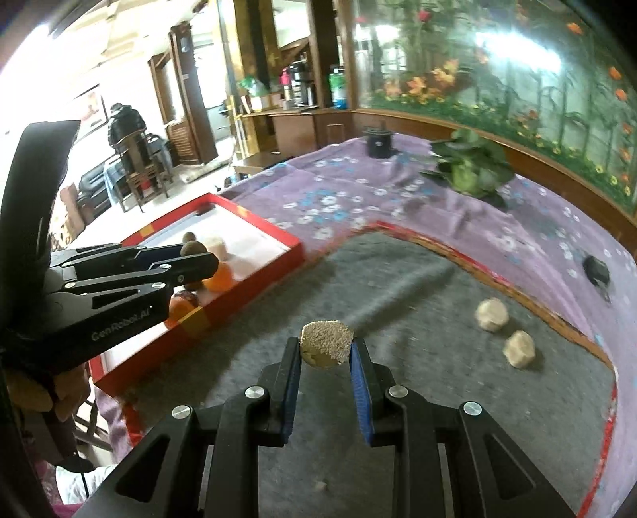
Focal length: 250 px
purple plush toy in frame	false
the red tray near (254, 285) camera distance	23 cm
the point at (424, 300) camera depth	22 cm
the pale chunk near (327, 344) depth (from camera)	12 cm
